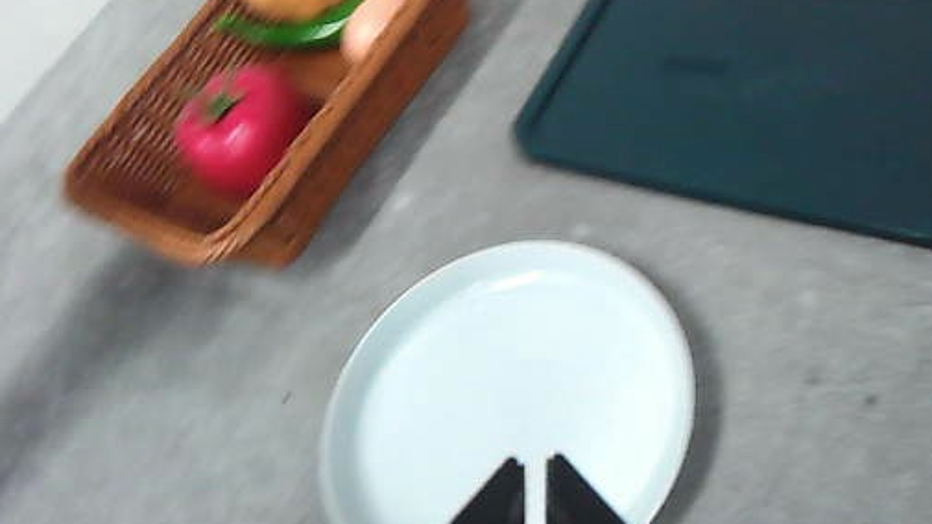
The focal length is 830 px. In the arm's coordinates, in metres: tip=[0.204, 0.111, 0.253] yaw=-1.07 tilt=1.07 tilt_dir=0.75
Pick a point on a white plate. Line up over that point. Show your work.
White plate: pixel (508, 408)
Going straight down, the gripper lands: below the image
Error right in the image ≈ -0.107 m
Error up in the image ≈ 0.144 m
Image right, in the arm's axes = (cos(yaw), sin(yaw)) = (cos(-1.07), sin(-1.07)) = (0.480, -0.877)
Image up, in the arm's axes = (-sin(yaw), cos(yaw)) = (0.877, 0.480)
Move = error right × image right + error up × image up = -0.107 × (0.480, -0.877) + 0.144 × (0.877, 0.480) = (0.075, 0.163) m
Goal = tip + move = (0.204, 0.111) + (0.075, 0.163) = (0.279, 0.274) m
Distance to move = √(0.075² + 0.163²) = 0.179 m
Already lined up (within 0.02 m)? 0.179 ≥ 0.02, so no
